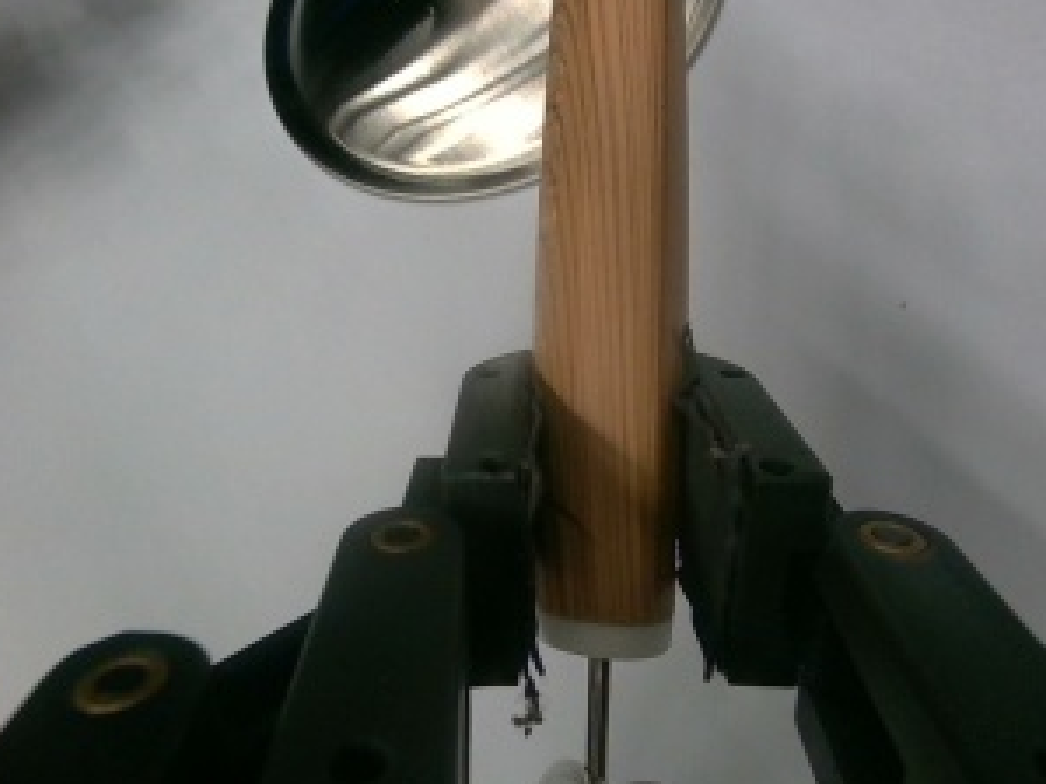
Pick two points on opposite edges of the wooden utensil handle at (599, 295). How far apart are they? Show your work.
Actual size ≈ 2.0 cm
Endpoints: (536, 295), (687, 295)
Apparent size = 687 - 536 = 151 px
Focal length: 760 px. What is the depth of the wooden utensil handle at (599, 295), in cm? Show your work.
Depth = focal length · actual size / apparent size = 760 · 2.0 / 151 = 10.1 cm
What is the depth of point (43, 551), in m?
0.220
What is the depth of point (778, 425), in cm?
8.6
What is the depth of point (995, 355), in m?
0.164
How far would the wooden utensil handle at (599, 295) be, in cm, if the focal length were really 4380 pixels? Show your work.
Depth = focal length · actual size / apparent size = 4380 · 2.0 / 151 = 58.0 cm
